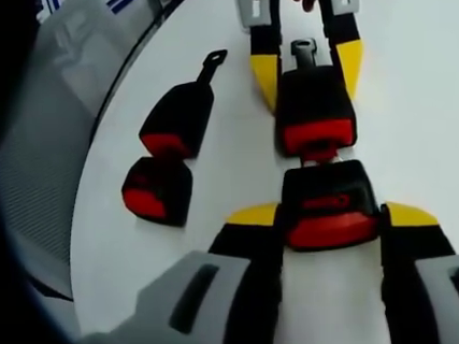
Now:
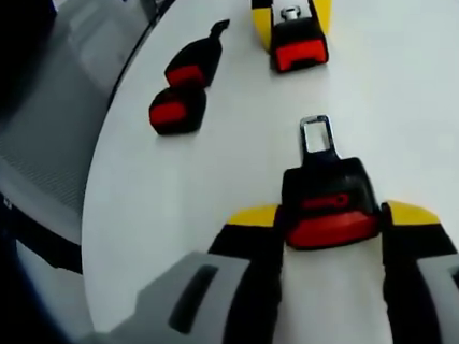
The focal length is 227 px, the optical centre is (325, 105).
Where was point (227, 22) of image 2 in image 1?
[224, 53]
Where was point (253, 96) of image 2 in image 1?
[253, 183]
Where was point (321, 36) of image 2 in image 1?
[351, 107]
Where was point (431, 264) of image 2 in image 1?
on the gripper
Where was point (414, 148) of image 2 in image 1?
hidden
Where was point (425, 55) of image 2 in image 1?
out of view
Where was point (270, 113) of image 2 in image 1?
hidden
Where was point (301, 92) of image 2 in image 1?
hidden
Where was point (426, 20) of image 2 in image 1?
out of view
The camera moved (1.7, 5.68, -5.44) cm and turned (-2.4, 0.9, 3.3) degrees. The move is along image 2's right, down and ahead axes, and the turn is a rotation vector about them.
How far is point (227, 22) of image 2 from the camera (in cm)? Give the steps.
Same point in image 1: (224, 53)
Lens distortion: too large to triangulate
Estimated depth ≈ 29.4 cm
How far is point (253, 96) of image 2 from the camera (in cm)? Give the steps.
Same point in image 1: (253, 183)
Lens distortion: too large to triangulate
Estimated depth ≈ 19.5 cm
